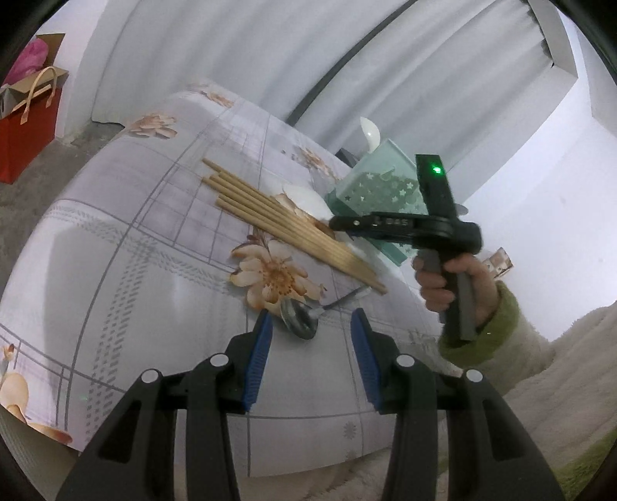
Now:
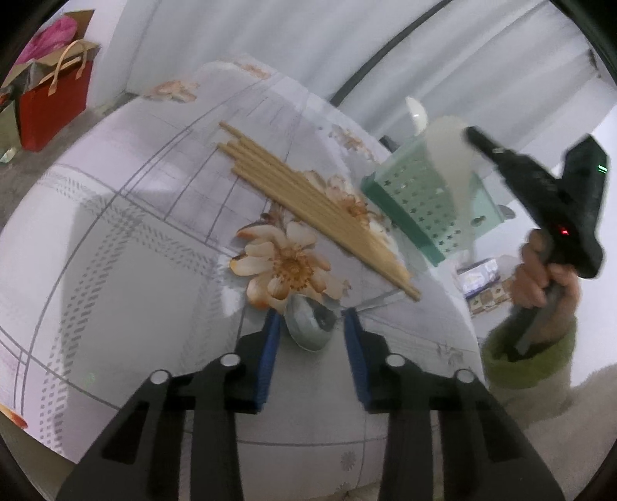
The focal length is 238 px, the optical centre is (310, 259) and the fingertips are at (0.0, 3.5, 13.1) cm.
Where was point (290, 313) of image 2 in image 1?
[282, 309]
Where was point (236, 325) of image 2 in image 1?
[243, 325]
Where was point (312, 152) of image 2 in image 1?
[279, 175]
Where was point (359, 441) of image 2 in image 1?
[356, 413]
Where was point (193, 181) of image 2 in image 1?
[189, 211]
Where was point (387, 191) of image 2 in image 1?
[348, 205]
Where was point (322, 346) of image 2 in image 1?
[312, 336]
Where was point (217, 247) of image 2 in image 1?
[218, 265]
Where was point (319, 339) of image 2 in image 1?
[309, 331]
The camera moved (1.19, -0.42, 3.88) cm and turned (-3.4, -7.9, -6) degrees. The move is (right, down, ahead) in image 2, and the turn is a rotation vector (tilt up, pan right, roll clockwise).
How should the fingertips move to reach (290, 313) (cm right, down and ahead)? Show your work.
In image 1: (282, 309)
Lens distortion: small
Corrected for the turn = (282, 309) rotated by (3.4, 7.9, 6) degrees = (311, 293)
Disparity in x = 311 - 290 = 21 px
Pixels from centre = 311 - 310 = 1 px
Depth = (focal length * move right - pixels from centre * move ahead) / disparity = (238 * 1.19 - 1 * 3.88) / 21 = (283.22 - 3.88) / 21 = 279.34 / 21 = 13.3 cm
Right of the camera = (x - centre x) * depth / focal length = (290 - 310) * 13.3 / 238 = -1.1 cm
Down from the camera = (y - centre y) * depth / focal length = (313 - 259) * 13.3 / 238 = 3.0 cm
From the fingertips = (right, down, depth) - fingertips = (-1.1, 3.0, 13.3) - (0.0, 3.5, 13.1) = (-1.1, -0.5, 0.2) cm
Between the fingers? yes
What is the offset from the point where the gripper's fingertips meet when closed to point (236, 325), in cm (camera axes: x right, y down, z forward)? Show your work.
In image 1: (243, 325)
Lens distortion: small
Corrected for the turn = (243, 325) rotated by (3.4, 7.9, 6) degrees = (272, 303)
Disparity in x = 272 - 236 = 36 px
Pixels from centre = 272 - 310 = -38 px
Depth = (focal length * move right - pixels from centre * move ahead) / disparity = (238 * 1.19 - (-38) * 3.88) / 36 = (283.22 - (-147.44)) / 36 = 430.66 / 36 = 12.0 cm
Right of the camera ≈ -3.9 cm
Down from the camera ≈ 3.5 cm
From the fingertips = (right, down, depth) - fingertips = (-3.9, 3.5, 12.0) - (0.0, 3.5, 13.1) = (-3.9, 0.0, -1.1) cm
Between the fingers? maybe
